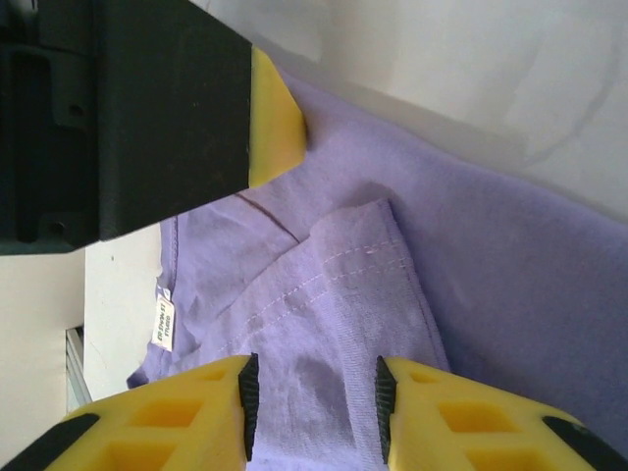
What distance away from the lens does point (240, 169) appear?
9.6 centimetres

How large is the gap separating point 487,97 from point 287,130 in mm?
54

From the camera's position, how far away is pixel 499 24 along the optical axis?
89 mm

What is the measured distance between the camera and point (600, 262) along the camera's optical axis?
7.8 centimetres

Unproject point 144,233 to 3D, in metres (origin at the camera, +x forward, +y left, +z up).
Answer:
(0.270, 0.118, 0.002)

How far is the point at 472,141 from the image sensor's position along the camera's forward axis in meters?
0.10

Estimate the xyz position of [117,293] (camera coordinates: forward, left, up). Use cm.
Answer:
(33.8, 17.2, -5.1)

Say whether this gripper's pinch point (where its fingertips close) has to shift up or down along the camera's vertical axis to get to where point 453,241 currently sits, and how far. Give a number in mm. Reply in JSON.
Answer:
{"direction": "up", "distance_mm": 32}

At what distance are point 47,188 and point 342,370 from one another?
0.306 feet

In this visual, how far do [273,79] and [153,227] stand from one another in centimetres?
18.6

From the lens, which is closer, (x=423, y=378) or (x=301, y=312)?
(x=423, y=378)

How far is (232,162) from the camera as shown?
0.310 ft

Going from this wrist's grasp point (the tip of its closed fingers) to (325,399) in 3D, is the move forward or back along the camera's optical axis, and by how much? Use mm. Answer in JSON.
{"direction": "forward", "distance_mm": 39}

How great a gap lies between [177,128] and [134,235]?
0.23 metres

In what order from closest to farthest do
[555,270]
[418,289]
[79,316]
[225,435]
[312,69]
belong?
[225,435] < [555,270] < [418,289] < [312,69] < [79,316]

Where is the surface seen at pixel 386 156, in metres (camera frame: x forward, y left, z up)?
(0.113, -0.022, 0.023)

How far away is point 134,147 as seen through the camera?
0.08 meters

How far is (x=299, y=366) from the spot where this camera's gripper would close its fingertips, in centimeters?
5.4

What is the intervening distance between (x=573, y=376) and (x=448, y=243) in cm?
4.0

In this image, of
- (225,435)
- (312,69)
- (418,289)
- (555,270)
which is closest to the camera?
(225,435)

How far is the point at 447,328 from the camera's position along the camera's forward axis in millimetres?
105

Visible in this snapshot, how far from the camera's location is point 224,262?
7.19 inches

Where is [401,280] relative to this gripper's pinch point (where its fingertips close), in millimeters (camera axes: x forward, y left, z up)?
(16, -24, 21)

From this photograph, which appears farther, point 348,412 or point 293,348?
point 293,348

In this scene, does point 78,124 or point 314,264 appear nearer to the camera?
point 78,124

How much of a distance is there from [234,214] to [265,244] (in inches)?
0.94

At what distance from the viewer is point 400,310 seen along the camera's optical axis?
110mm
